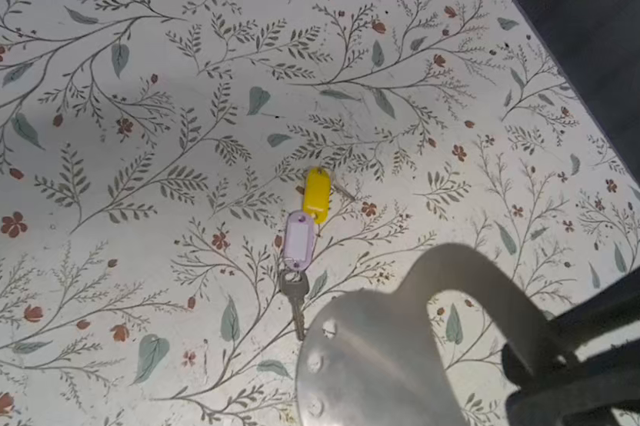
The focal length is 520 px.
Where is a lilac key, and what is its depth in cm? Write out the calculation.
Location: (300, 234)
Edge pixels: (294, 270), (304, 211)
Apparent size = sqrt((304 - 294)**2 + (270 - 211)**2) = 60 px
Real size ~ 4.7 cm
Depth = focal length * real size / apparent size = 520 * 4.7 / 60 = 40.7 cm
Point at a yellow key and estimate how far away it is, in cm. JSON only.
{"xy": [320, 183], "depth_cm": 44.4}
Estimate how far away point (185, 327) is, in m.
0.37
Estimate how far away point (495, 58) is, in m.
0.59
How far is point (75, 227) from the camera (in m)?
0.37
